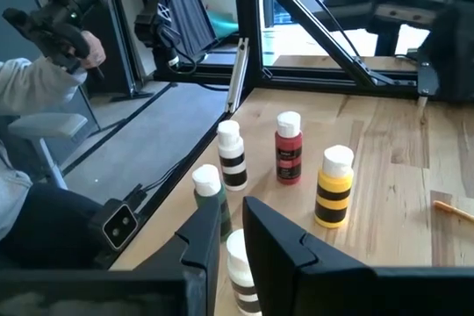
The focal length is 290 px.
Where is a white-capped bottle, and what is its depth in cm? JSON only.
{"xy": [231, 141], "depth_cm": 34.8}
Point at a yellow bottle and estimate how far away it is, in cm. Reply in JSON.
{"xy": [336, 170], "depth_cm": 27.5}
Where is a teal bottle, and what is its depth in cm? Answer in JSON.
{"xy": [209, 190], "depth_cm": 28.7}
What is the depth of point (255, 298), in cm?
24.0
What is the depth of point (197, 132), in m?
2.00
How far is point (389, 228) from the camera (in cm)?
31.2
